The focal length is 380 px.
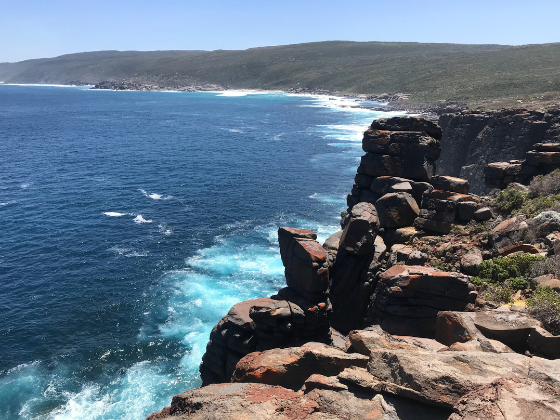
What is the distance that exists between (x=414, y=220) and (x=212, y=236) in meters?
31.8

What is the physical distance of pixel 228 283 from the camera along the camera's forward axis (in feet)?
140

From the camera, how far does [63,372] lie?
31354mm

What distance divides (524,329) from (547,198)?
632 inches

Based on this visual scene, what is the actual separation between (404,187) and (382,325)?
13.7 metres

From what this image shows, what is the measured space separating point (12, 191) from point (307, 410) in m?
73.8

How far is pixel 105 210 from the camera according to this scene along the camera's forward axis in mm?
60050

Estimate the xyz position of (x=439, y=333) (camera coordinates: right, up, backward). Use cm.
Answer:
(697, -540, -1681)

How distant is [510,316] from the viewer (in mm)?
14978

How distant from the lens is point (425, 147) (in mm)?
33086

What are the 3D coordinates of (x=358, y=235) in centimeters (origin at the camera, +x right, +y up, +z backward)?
(484, -159, -2372)

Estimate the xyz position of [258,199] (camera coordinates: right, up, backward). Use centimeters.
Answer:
(-372, 176, -6707)

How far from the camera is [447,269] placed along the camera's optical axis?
23.0 meters

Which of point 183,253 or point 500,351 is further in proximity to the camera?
point 183,253

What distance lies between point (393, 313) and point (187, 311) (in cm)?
2477

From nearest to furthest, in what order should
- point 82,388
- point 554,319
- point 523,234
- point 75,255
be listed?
point 554,319 < point 523,234 < point 82,388 < point 75,255

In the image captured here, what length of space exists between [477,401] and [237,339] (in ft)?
48.8

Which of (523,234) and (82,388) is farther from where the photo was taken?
(82,388)

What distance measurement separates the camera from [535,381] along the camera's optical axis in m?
9.62

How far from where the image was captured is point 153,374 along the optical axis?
1232 inches

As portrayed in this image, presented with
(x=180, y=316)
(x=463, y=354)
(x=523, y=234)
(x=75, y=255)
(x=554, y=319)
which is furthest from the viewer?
(x=75, y=255)

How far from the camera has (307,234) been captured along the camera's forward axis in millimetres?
24280
